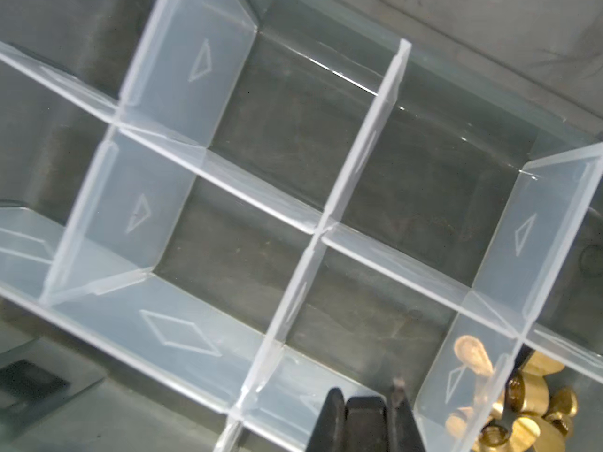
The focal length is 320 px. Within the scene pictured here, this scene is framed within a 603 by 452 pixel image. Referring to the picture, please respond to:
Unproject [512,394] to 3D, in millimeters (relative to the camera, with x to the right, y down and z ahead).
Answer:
(96, 73, 131)

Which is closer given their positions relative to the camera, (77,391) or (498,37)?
(498,37)

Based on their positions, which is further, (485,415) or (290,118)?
(290,118)

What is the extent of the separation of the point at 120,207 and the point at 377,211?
0.10m

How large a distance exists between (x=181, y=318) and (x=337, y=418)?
9.2 centimetres

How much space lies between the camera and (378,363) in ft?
0.51

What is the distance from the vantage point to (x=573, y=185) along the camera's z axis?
91 millimetres

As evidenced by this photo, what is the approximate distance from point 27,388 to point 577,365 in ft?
0.72

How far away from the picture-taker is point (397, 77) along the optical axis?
101 mm

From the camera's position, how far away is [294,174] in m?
0.16

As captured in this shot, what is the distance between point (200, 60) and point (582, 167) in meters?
0.14

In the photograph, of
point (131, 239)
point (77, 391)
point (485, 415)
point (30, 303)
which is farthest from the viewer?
point (77, 391)

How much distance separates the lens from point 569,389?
0.398 feet

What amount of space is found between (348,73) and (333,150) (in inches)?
1.31

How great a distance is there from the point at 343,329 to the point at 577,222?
10.8 cm

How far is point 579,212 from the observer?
83mm

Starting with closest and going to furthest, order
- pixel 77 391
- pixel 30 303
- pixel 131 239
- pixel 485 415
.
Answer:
pixel 485 415, pixel 30 303, pixel 131 239, pixel 77 391

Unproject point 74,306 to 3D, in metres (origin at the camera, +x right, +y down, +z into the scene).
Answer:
(-0.077, 0.026, 0.130)

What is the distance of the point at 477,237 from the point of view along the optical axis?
14.0 centimetres

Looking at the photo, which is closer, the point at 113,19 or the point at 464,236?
the point at 464,236

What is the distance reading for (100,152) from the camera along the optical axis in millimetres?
116

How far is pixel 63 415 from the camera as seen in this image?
0.16 m

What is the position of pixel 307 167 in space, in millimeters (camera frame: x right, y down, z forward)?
(5, -27, 157)
